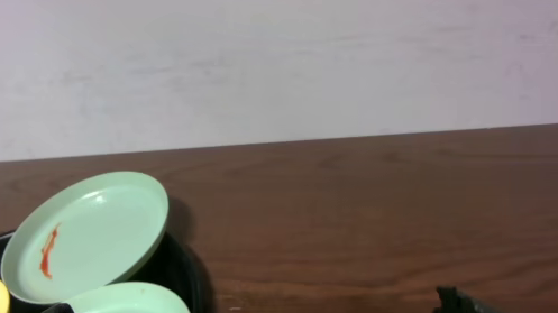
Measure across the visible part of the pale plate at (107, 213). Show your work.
Actual size ≈ 17.8 cm
Edges: (2, 264), (167, 208)
Size in pixels = √((167 - 2)² + (264 - 208)²) = 174 px
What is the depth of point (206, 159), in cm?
58.9
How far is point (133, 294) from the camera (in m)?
0.31
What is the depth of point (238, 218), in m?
0.44
